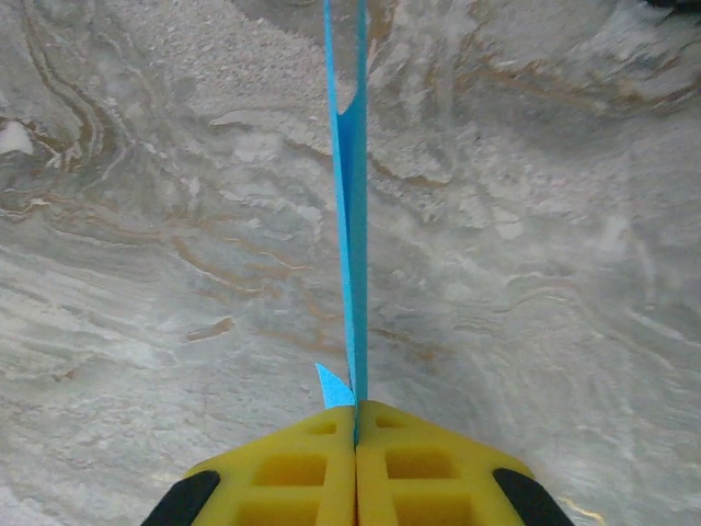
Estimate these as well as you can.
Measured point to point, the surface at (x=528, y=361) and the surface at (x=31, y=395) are 0.245 m apart.
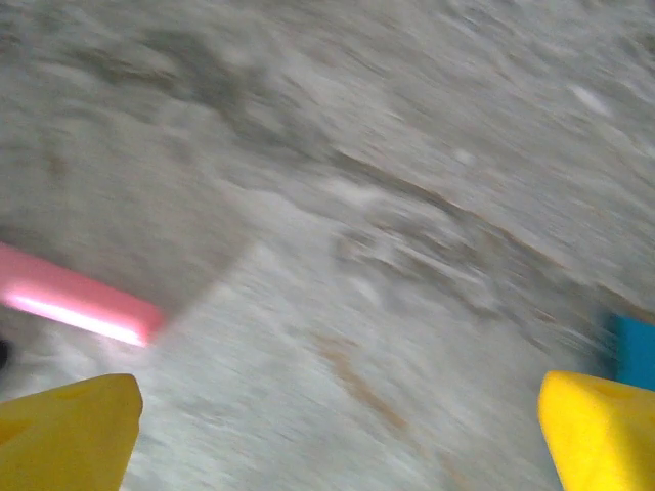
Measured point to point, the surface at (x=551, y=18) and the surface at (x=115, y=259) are 0.372 m apart.
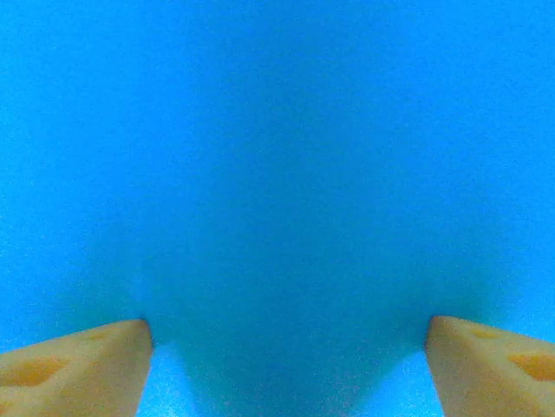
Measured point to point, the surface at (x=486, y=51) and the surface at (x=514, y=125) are 0.017 m apart.
